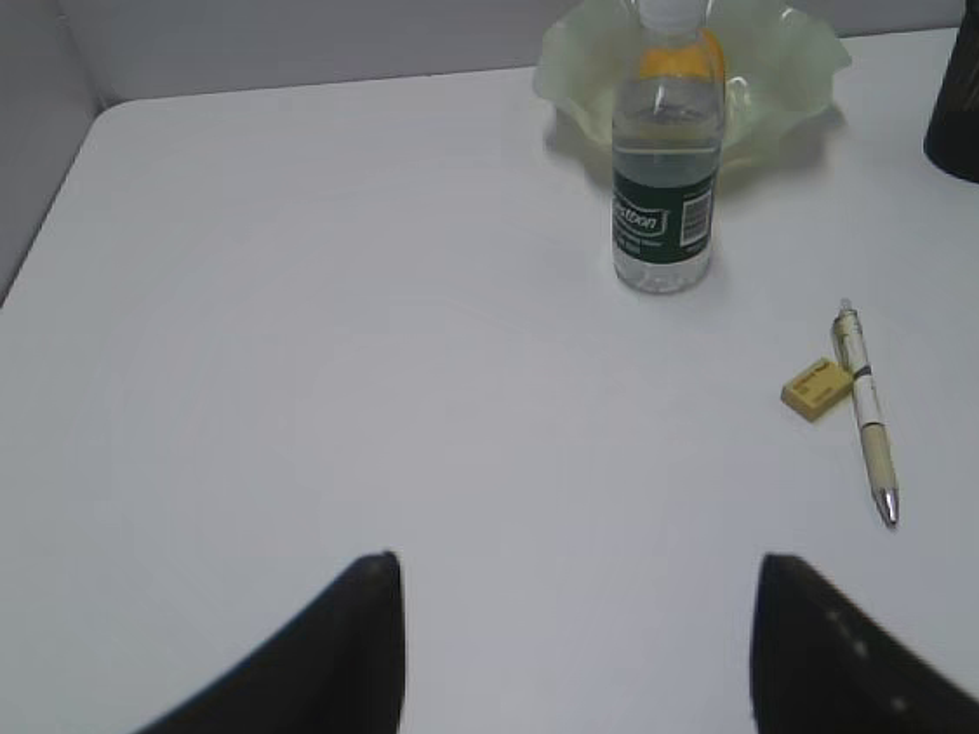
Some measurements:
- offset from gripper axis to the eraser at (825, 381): Right: 13.5 cm; down: 8.3 cm.
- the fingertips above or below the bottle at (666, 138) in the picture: Below.
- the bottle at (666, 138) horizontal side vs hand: Right.
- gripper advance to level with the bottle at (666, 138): 35.2 cm.
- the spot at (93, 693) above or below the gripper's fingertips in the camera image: Below.
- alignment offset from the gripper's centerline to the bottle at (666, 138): Right: 5.2 cm; up: 3.5 cm.
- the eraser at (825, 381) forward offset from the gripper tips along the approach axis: 31.5 cm.
